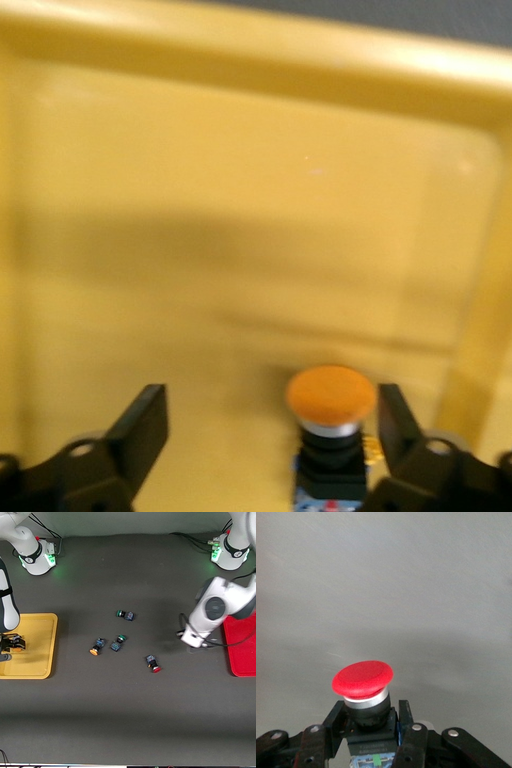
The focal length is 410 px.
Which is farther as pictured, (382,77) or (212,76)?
(212,76)

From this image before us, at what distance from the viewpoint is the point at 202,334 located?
8.16 inches

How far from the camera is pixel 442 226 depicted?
0.18m

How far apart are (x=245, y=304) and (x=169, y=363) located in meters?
0.05

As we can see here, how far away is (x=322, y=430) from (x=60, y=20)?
19.3 cm

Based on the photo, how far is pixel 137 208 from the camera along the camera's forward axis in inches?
7.77

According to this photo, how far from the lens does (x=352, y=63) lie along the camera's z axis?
151 millimetres

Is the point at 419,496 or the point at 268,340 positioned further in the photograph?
the point at 268,340

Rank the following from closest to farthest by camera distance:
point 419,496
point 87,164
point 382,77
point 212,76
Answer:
point 419,496
point 382,77
point 212,76
point 87,164

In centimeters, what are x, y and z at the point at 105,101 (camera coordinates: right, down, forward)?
(-6.7, -6.8, 18.8)

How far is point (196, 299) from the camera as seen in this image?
0.20 metres

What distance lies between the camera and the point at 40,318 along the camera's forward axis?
21.9cm

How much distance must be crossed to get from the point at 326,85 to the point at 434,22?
51 millimetres

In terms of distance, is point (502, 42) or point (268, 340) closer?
point (502, 42)

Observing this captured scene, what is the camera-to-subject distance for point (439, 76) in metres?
0.15

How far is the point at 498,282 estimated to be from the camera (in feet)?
0.55

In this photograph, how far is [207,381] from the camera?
0.699 ft

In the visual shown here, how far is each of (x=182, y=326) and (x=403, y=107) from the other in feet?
0.47

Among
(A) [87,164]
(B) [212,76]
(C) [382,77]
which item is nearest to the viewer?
(C) [382,77]

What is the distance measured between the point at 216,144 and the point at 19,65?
9.1 cm

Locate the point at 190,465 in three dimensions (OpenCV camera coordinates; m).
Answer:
(-0.036, 0.114, 0.227)

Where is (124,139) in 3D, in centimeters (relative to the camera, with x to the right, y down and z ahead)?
(-5.9, -5.3, 19.1)
